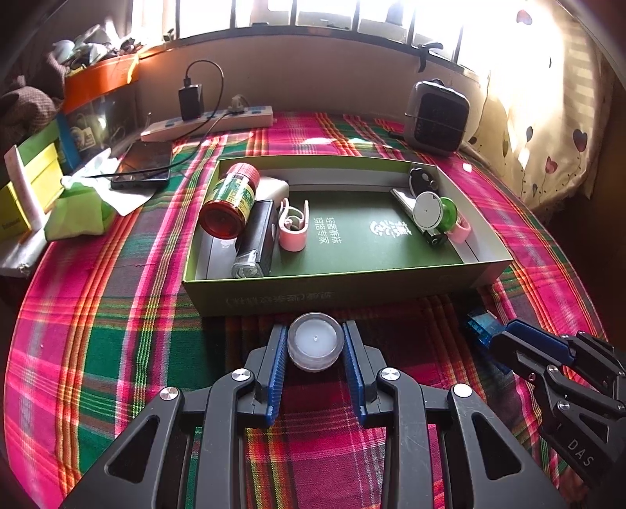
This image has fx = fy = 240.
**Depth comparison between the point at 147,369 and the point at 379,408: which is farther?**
the point at 147,369

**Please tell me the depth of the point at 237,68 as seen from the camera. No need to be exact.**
about 39 cm

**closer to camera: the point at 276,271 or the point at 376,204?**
the point at 276,271

